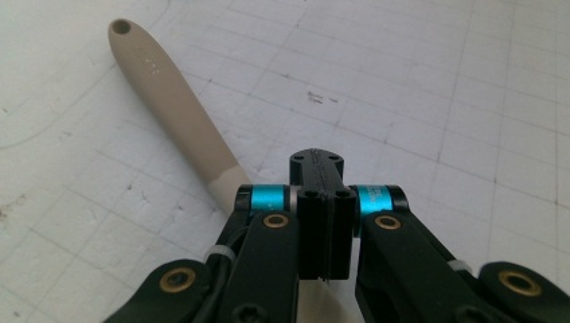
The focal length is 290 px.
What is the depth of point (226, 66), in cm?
16.1
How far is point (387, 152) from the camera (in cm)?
13.2
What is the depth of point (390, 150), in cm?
13.3
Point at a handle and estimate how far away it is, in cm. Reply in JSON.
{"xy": [175, 112], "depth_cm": 13.2}
